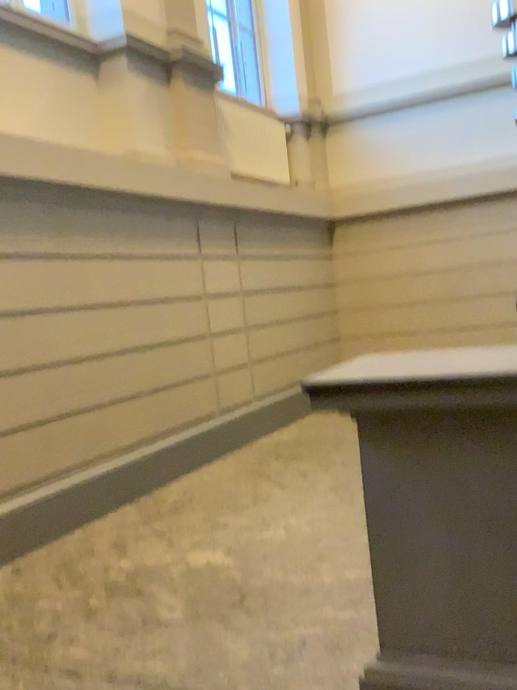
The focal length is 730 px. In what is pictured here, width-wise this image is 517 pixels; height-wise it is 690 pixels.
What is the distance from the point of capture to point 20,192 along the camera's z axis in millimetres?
3950

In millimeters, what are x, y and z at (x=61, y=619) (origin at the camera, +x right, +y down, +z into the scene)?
(-775, 1082, 2831)

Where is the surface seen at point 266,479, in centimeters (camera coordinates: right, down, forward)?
(5, 88, 471)

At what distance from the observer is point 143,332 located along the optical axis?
16.0ft

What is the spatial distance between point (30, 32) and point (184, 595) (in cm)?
365

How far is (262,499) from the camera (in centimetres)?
421

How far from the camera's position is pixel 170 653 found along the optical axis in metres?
2.44

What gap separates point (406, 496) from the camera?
1637 mm

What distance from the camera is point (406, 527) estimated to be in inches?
64.7

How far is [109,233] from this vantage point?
15.2 feet

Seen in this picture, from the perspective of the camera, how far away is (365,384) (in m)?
1.58

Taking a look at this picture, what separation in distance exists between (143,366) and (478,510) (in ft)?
11.5

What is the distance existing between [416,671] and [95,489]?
2.93 m

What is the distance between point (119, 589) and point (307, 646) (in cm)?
103

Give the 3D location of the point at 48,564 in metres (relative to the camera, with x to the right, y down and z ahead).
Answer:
(-1.02, 1.07, 3.49)

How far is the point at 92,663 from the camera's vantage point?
243cm

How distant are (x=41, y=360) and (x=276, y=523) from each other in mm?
1557
